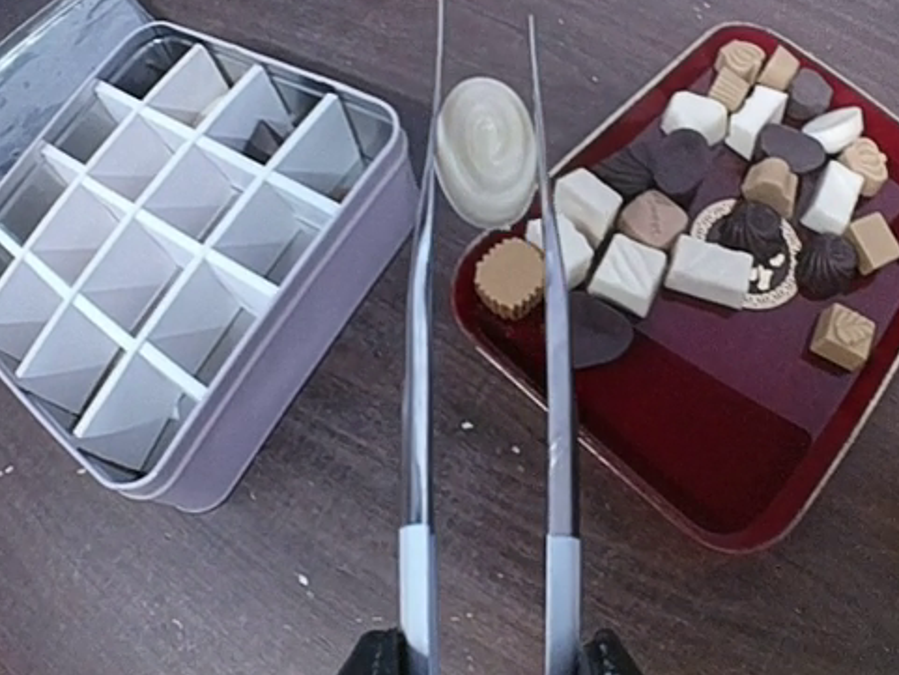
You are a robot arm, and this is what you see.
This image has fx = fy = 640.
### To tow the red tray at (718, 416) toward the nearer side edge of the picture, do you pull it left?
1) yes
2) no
2) no

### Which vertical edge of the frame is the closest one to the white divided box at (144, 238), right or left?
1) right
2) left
2) left

